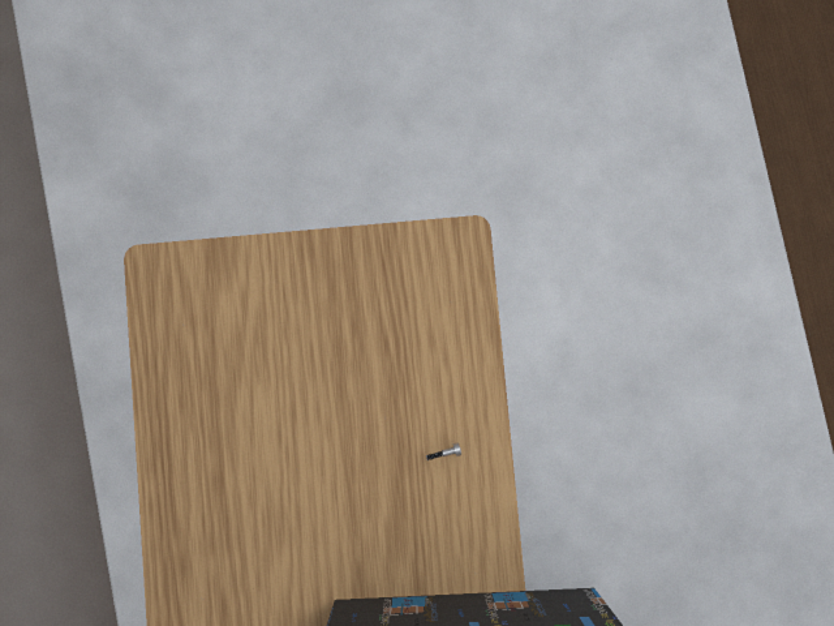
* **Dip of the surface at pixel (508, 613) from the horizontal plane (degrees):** 90 deg
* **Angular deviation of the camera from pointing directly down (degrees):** 3 deg
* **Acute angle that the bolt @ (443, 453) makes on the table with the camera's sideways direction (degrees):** 15 deg
